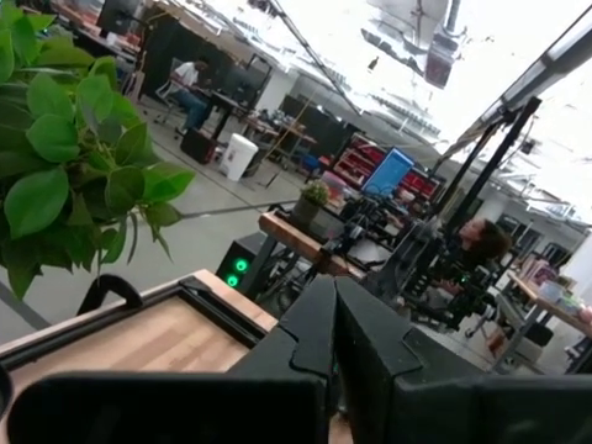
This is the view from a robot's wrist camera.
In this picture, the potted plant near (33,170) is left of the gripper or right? left
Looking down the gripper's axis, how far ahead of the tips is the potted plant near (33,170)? 0.109 m
